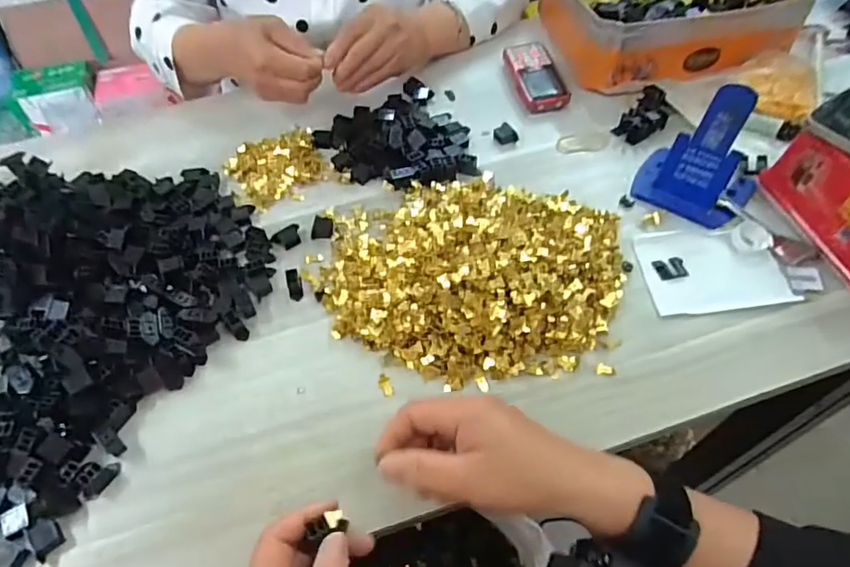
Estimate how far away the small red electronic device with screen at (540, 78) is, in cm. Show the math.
Opposite edges: (518, 45), (552, 111)
Physical span ≈ 9.2 cm
Apparent span = sqrt((552 - 518)^2 + (111 - 45)^2) = 74 px
Focal length ≈ 520 px
Distance = focal length * physical span / apparent span = 520 * 9.2 / 74 = 64.6 cm
